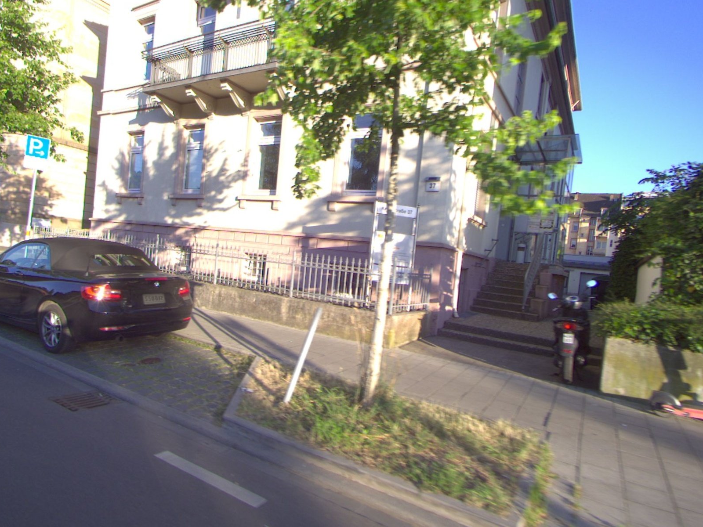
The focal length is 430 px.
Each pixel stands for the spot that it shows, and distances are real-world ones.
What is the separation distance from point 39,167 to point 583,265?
51031 millimetres

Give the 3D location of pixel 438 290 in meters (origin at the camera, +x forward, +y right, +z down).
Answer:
(8.81, 1.73, 0.52)

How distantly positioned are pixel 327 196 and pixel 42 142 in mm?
6096

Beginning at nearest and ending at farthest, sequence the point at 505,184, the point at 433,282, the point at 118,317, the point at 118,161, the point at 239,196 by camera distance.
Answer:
the point at 505,184, the point at 118,317, the point at 433,282, the point at 239,196, the point at 118,161

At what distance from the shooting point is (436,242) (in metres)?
8.92

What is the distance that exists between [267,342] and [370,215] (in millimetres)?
4005

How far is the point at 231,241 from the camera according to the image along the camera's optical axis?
38.5 feet

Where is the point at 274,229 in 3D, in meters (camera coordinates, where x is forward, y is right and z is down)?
(11.02, -1.98, -0.84)

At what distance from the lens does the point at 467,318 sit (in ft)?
33.1

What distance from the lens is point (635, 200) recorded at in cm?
1235

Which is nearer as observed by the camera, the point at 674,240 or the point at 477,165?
the point at 477,165

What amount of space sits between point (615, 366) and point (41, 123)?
481 inches

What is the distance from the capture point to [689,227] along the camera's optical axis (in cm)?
710

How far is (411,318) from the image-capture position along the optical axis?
25.6 ft

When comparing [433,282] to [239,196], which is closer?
[433,282]

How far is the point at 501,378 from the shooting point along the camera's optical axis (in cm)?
613

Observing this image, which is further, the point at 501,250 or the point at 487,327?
the point at 501,250

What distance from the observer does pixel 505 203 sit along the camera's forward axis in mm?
2911

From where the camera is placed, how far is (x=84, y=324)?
5.02 meters

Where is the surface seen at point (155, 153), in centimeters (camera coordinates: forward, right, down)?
(1349, -620, -337)

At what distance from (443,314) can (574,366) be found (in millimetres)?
3309

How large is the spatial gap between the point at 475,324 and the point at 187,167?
9.43m

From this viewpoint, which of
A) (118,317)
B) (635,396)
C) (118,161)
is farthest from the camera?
(118,161)
